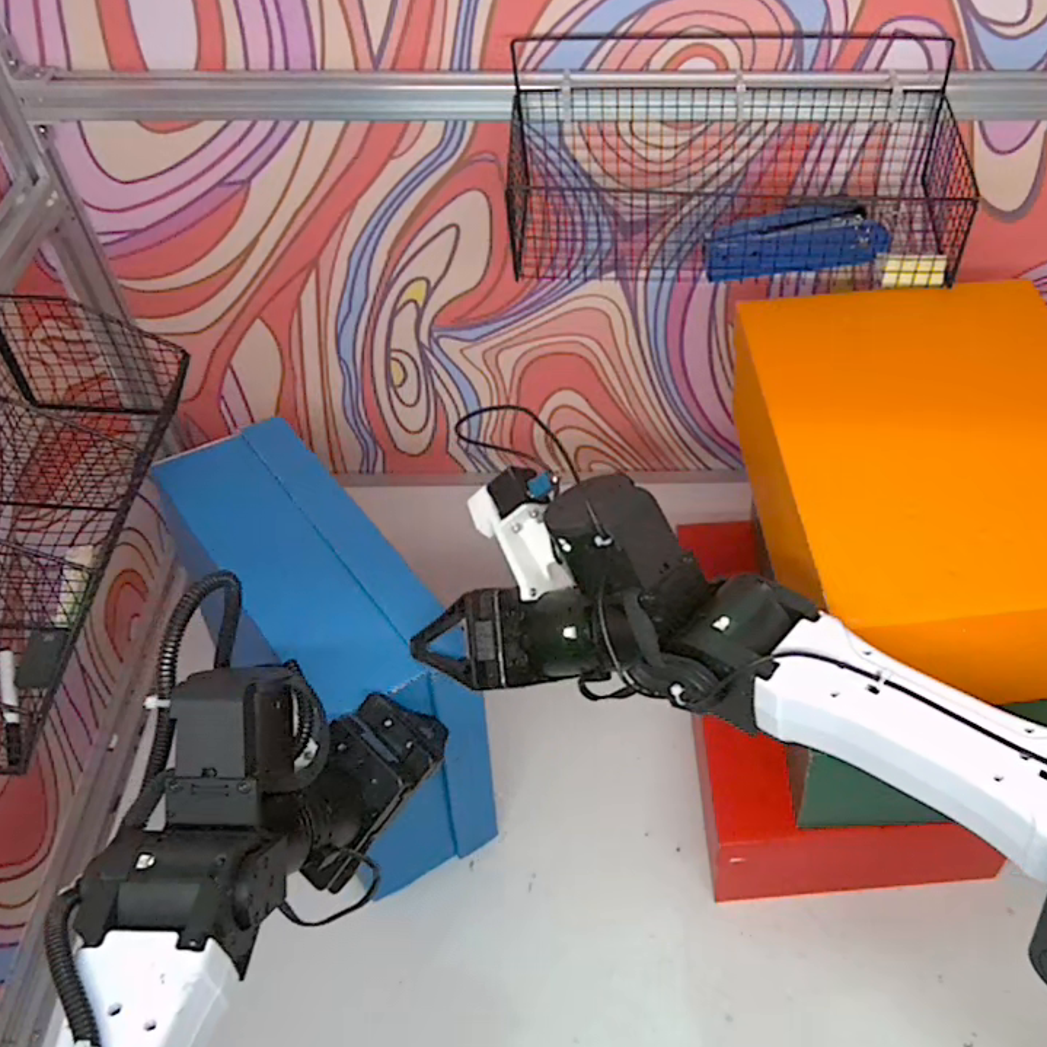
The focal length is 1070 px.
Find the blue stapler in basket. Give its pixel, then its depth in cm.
(756, 246), 83.0 cm
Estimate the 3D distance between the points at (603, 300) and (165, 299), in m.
0.438
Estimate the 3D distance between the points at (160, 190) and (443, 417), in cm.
35.8
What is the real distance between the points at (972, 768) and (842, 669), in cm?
8.3
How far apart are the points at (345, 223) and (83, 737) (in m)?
0.566
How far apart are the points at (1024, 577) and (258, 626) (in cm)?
53.1
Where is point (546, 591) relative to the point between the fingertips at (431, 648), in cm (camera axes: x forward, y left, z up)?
-5.5, -8.8, 4.1
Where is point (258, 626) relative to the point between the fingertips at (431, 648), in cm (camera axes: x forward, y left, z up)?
0.0, 12.5, 1.6
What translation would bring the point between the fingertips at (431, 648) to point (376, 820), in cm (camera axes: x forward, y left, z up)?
-8.8, 1.7, -10.4
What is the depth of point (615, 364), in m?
1.159
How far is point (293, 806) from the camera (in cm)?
62.6
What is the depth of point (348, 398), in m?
1.187
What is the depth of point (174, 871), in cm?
52.0
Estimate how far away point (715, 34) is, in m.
0.905
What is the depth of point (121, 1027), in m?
0.472
